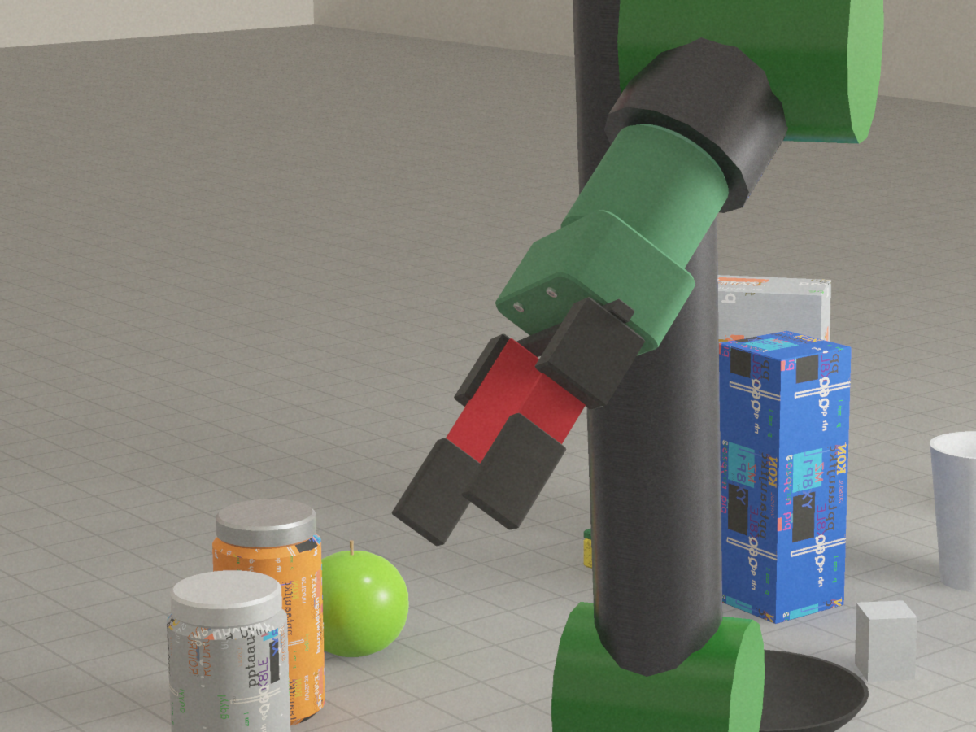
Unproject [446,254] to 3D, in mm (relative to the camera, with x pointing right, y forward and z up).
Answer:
(-55, 3104, 150)

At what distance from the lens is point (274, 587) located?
4.530 ft

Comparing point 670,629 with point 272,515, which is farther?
point 272,515

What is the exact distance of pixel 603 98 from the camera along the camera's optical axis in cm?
111.7

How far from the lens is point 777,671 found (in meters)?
1.554

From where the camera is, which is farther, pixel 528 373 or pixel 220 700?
pixel 220 700

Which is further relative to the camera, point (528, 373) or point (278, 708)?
point (278, 708)

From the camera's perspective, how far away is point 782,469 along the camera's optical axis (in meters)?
1.668

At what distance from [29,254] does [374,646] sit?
1.640m

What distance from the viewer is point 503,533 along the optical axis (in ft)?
6.266

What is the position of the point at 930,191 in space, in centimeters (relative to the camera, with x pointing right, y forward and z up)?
(68.1, 356.8, 26.8)

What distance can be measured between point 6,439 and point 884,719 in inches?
39.82

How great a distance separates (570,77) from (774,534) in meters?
3.503

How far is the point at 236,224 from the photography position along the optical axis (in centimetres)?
334.3

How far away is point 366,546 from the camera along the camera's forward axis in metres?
1.882

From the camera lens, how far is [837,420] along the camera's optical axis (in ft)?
5.549

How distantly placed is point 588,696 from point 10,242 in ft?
7.032
